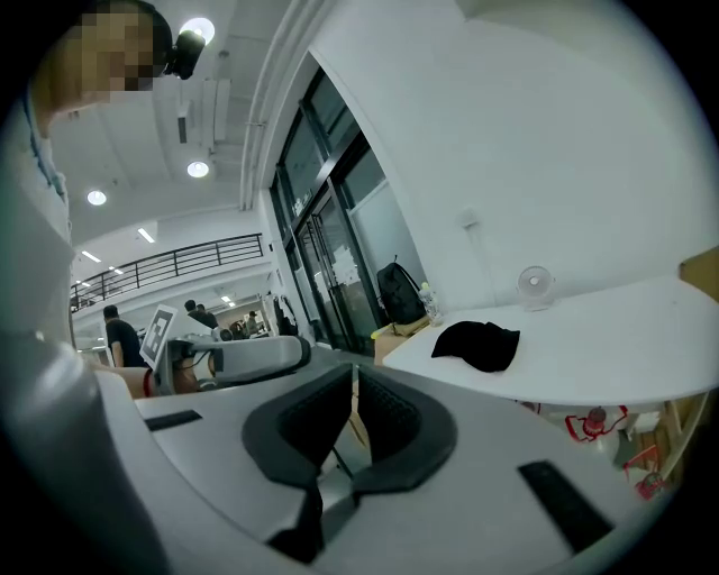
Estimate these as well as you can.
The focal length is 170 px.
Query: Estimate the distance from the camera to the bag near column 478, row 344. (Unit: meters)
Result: 0.46 meters
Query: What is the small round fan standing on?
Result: The white table
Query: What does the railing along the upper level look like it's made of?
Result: It looks like it's made of dark-painted metal.
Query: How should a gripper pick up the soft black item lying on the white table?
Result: Pinch a fold gently and lift
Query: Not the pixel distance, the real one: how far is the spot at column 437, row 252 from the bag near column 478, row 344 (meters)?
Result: 0.69 meters
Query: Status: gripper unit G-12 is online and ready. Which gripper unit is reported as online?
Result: Unit G-12
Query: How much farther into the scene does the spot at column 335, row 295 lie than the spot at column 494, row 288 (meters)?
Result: 1.89 meters
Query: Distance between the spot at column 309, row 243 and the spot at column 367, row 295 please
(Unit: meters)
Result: 1.64 meters
